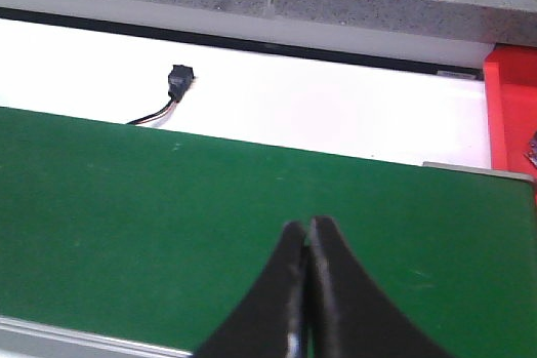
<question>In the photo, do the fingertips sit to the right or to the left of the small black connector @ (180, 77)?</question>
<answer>right</answer>
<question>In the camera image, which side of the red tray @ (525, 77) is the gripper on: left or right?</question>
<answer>left</answer>
